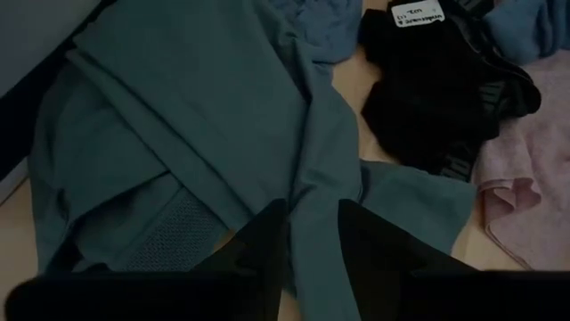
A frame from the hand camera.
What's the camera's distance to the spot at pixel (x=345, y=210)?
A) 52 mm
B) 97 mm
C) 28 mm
B)
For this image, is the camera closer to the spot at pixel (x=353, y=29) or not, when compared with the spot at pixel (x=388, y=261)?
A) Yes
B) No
B)
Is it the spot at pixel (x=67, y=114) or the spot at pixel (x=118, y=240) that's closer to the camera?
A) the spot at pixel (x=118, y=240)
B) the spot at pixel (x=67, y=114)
A)
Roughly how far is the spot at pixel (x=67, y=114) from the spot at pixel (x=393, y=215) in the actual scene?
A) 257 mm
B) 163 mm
A)
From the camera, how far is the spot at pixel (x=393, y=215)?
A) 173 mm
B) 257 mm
B)
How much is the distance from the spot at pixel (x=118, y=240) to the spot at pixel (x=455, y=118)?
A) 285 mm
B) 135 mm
A)
